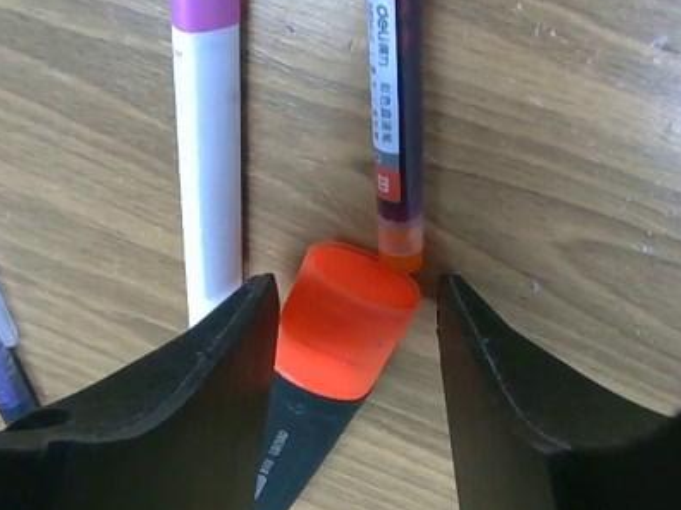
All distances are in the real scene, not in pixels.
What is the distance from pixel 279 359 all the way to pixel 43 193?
7.2cm

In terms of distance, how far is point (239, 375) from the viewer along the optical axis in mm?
111

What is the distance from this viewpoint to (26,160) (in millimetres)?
163

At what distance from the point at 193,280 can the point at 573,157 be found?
8.9 cm

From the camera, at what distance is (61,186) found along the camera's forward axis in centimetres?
16.5

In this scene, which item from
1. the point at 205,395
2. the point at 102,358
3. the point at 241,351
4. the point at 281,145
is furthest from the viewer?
the point at 102,358

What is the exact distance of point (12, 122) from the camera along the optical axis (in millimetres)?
158

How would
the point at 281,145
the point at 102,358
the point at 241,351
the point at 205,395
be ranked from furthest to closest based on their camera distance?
1. the point at 102,358
2. the point at 281,145
3. the point at 241,351
4. the point at 205,395

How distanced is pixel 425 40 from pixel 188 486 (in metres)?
0.082

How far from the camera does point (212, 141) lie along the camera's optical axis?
13.6 cm

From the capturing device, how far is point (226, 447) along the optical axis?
0.337ft

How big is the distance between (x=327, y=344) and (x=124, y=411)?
66 mm

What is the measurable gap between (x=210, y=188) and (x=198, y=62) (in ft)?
0.093

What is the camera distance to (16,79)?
15.0 cm

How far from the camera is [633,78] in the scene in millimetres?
112

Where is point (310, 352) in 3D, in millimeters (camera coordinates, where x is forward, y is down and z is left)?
(147, 21, 6)

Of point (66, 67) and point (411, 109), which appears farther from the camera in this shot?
point (66, 67)

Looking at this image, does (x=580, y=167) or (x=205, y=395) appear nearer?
(x=205, y=395)

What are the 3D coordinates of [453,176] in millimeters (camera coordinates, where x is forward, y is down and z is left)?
(134, -16, -23)

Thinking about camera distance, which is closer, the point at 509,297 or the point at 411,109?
the point at 411,109

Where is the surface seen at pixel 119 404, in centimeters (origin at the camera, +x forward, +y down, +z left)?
(8.5, 1.8, 2.7)

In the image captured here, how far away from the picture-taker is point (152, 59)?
13.8 cm

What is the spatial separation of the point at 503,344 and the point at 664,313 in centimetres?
5.7
